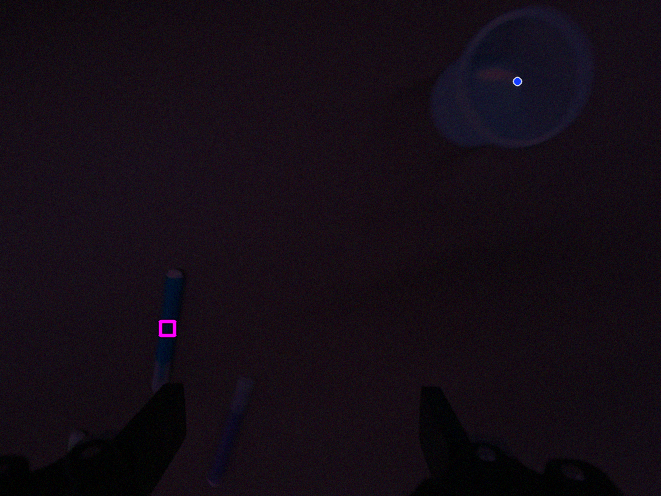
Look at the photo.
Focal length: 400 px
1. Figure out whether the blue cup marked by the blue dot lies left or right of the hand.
right
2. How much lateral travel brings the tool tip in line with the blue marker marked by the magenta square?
154 mm to the left
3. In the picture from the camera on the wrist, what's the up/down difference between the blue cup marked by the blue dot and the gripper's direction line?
188 mm up
